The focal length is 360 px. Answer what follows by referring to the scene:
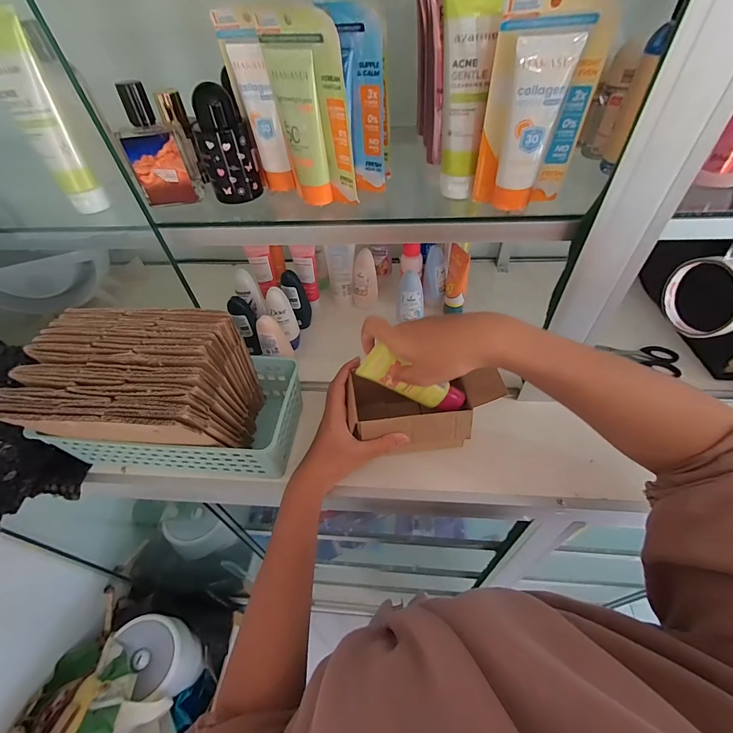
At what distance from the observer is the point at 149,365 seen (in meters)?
0.366

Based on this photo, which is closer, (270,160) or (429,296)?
(270,160)

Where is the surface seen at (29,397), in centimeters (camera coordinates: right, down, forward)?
(-32.7, 3.0, 35.2)

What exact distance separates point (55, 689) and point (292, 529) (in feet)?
3.167

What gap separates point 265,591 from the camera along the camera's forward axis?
0.364 m

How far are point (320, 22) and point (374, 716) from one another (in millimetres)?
476

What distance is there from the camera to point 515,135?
0.972ft

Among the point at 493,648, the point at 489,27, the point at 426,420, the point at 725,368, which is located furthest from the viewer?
the point at 725,368

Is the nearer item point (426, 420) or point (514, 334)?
point (514, 334)

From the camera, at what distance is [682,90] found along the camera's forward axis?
0.784 ft

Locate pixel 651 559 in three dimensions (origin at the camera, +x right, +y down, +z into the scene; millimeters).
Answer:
(233, 158, 295)

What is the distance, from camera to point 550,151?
319mm

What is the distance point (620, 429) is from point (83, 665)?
127.7 cm

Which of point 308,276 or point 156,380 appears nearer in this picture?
point 156,380

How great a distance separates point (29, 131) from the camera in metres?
0.342

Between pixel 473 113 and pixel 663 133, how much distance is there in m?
0.143

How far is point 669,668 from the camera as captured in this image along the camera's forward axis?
0.207 metres

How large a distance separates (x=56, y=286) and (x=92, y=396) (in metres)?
0.460

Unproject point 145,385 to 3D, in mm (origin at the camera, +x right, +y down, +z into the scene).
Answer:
(-215, 19, 351)

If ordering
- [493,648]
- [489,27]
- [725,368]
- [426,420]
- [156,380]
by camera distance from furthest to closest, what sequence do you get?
[725,368], [426,420], [156,380], [489,27], [493,648]

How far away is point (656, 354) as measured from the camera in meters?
0.544

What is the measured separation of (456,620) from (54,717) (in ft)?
3.407

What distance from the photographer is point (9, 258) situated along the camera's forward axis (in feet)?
2.008
